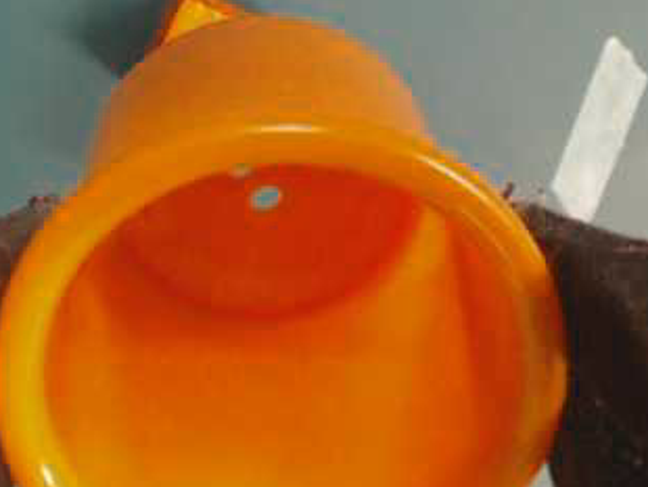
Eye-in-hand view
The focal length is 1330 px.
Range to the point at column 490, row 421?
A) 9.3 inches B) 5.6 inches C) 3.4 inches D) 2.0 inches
B) 5.6 inches
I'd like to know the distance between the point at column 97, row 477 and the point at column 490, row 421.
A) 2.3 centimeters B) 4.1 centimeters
B) 4.1 centimeters
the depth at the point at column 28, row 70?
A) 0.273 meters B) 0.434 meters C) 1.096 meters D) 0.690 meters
A) 0.273 meters
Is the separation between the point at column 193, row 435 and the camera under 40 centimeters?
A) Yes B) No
A) Yes
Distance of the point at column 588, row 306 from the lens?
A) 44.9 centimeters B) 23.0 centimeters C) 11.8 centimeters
C) 11.8 centimeters
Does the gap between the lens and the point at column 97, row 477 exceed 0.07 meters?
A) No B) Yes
B) Yes
